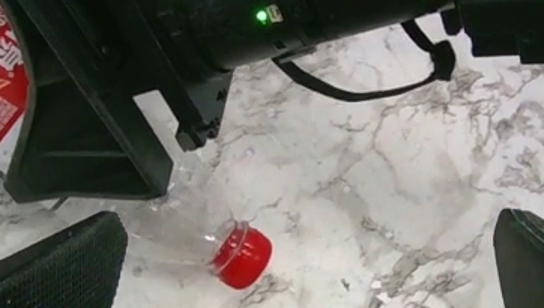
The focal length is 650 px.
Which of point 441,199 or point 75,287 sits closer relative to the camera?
point 75,287

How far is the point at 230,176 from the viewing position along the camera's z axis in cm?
40.4

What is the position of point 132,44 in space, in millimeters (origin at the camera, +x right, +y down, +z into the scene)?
(-49, -39, 238)

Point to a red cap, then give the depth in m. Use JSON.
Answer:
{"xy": [242, 254], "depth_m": 0.338}

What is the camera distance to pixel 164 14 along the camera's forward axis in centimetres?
23.2

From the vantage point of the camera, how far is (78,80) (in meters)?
0.23

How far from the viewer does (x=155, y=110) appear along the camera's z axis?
278 millimetres

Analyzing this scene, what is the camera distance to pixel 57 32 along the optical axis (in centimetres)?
22.3

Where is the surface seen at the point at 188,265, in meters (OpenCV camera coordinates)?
(-0.046, 0.063, 0.375)

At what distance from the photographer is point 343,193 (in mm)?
446

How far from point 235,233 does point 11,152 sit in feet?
0.38

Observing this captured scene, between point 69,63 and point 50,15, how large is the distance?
0.02m

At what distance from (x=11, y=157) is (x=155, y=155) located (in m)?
0.07

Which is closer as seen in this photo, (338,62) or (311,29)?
(311,29)

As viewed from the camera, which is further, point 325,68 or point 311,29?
point 325,68

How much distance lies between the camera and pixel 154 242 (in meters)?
0.37

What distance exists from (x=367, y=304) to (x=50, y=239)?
1.097 ft

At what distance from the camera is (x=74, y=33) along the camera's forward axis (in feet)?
0.74
